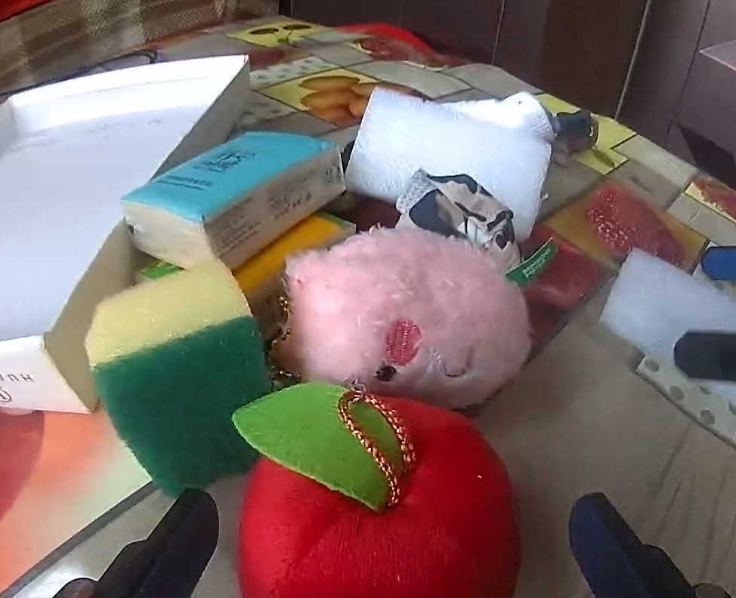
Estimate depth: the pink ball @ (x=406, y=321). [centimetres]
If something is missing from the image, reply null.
Its depth is about 14.2 cm.
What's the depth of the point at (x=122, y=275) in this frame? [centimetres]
Depth: 17.9 cm.
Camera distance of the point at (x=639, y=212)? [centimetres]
I'd say 29.2 cm.
